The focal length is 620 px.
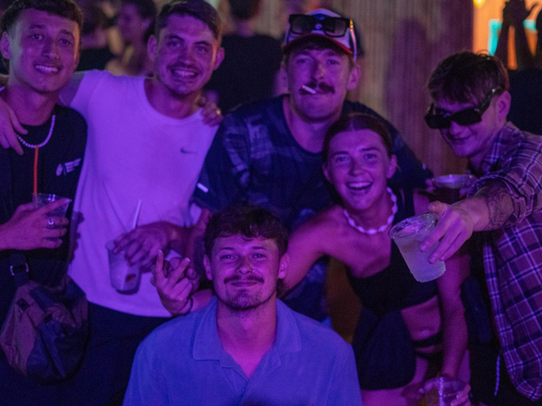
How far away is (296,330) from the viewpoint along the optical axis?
7.49 feet

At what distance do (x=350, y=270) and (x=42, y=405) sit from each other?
1367 mm

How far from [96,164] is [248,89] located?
264 cm

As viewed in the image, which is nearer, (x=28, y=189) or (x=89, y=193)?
(x=28, y=189)

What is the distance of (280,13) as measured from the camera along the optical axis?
8.18m

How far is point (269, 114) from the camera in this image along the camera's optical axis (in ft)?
8.85

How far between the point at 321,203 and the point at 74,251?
3.64 feet

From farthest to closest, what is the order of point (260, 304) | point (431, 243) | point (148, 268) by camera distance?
point (148, 268) > point (260, 304) > point (431, 243)

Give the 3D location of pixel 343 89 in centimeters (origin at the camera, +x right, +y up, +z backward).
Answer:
(32, 50, -275)

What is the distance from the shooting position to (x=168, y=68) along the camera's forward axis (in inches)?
104

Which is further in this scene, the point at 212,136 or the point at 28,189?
the point at 212,136

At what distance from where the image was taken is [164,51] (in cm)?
267

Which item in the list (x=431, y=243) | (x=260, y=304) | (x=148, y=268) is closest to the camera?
(x=431, y=243)

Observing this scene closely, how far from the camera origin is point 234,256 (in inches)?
87.9

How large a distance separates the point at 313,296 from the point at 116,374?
0.91m

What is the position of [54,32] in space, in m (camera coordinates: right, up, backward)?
(-0.84, 0.67, -2.39)

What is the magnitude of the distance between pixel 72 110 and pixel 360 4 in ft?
19.4

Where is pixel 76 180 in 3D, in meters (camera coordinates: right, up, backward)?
(-0.80, 0.09, -2.52)

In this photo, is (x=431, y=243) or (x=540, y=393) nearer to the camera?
(x=431, y=243)

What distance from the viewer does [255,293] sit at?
219cm

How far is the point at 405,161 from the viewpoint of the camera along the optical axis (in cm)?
284

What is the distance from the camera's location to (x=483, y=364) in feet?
8.51

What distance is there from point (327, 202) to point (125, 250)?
91 centimetres
